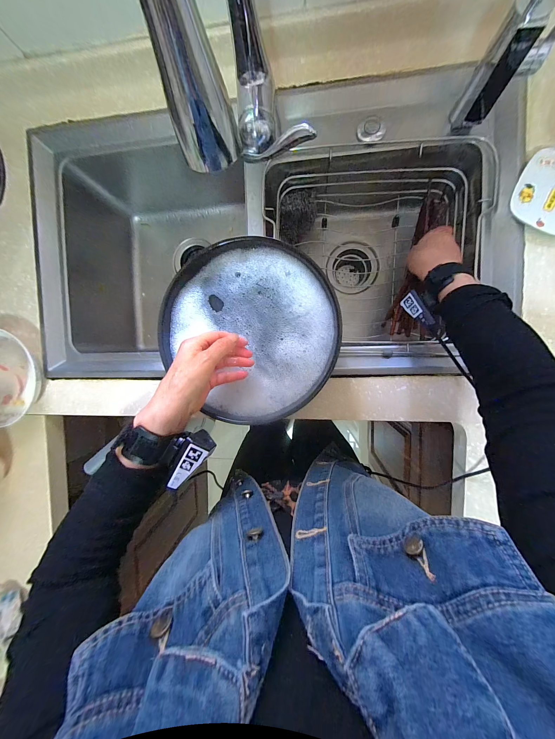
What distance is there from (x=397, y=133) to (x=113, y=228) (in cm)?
62.6

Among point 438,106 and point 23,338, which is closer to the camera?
point 438,106

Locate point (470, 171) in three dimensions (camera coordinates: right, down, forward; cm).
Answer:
(31.4, -32.3, 40.9)

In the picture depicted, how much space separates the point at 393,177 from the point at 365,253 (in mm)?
144

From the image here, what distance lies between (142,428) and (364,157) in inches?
22.02

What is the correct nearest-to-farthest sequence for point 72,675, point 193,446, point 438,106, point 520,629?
point 520,629, point 72,675, point 193,446, point 438,106

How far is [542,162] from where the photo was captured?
14.06 inches

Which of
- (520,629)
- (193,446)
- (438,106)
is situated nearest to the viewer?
(520,629)

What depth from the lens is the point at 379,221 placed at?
531mm

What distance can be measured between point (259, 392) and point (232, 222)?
490 millimetres

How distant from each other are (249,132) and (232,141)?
0.189 m

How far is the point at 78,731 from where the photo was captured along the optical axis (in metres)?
0.144

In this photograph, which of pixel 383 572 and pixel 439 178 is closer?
pixel 383 572

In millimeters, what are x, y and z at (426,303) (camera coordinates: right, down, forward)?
(225, -101, 379)

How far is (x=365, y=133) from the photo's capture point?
409mm

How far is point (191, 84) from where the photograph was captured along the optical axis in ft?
0.551

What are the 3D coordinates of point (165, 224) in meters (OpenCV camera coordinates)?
(-0.291, -0.377, 0.652)

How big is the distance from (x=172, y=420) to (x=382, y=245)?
0.556m

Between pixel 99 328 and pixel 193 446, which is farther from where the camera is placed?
pixel 99 328

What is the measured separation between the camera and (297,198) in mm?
476

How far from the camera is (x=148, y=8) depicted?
13.8 cm

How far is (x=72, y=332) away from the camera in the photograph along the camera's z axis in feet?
1.663

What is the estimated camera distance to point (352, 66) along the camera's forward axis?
15.71 inches
